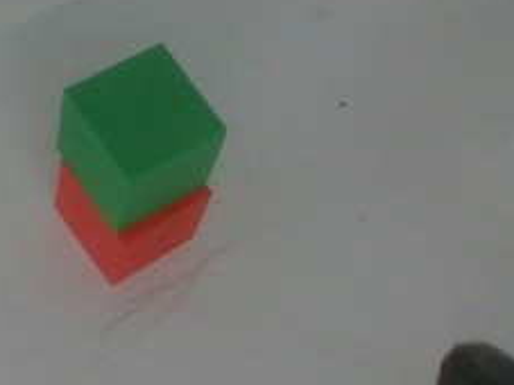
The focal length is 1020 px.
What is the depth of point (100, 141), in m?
0.405
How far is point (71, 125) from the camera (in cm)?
42.5
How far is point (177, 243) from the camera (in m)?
0.495
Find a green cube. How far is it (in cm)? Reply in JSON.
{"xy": [141, 130], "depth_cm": 40.8}
